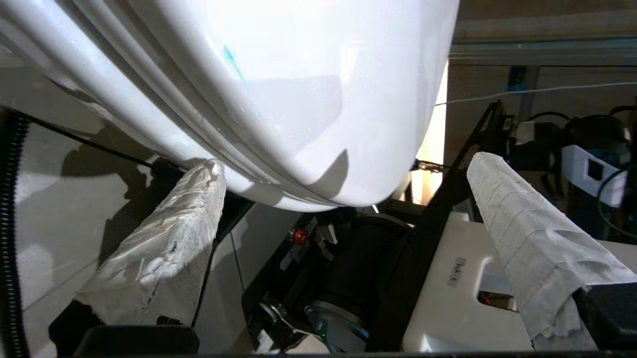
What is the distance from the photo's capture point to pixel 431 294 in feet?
1.145

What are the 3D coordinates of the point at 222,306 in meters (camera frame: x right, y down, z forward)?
(-0.118, 0.149, 0.391)

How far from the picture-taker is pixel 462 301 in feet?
1.095

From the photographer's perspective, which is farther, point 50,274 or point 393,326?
point 50,274

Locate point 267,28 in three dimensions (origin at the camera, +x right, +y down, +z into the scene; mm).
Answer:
(-17, -50, 104)

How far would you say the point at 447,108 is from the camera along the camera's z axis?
125.0 centimetres

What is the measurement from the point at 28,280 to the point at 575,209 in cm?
84.0

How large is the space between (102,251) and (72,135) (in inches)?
7.49

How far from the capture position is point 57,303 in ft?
1.508

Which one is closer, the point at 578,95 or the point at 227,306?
the point at 227,306

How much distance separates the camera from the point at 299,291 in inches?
23.16

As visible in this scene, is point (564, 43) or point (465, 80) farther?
point (465, 80)

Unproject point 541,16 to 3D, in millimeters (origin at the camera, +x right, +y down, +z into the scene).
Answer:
(675, -513, 977)

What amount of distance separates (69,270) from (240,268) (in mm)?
272

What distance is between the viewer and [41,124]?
399mm

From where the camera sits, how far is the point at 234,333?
41.9 centimetres

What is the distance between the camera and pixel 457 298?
13.26 inches

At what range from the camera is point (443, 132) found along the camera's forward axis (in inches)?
51.05

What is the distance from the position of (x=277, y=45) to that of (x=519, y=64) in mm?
1250

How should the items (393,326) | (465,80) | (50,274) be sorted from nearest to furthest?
1. (393,326)
2. (50,274)
3. (465,80)

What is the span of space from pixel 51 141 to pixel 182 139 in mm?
430

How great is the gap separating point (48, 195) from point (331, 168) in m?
0.457

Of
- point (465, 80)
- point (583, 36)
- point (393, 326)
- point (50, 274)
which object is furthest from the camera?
point (465, 80)
